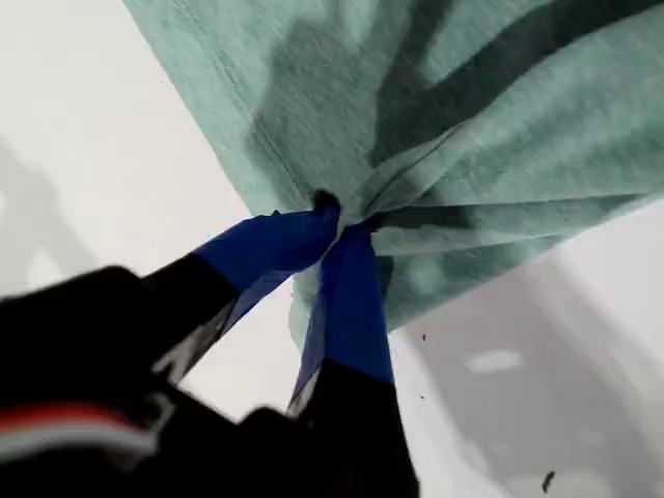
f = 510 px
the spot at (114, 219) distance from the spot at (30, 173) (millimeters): 54
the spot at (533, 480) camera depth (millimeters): 177
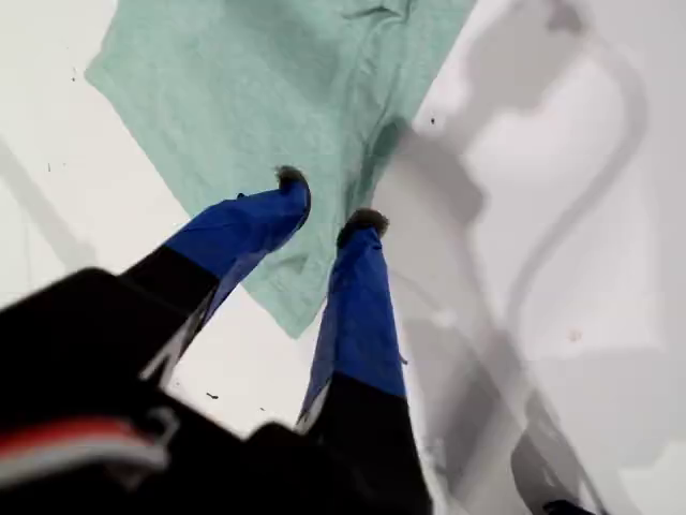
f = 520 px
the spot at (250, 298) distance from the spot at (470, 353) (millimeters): 150
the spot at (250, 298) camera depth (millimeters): 360
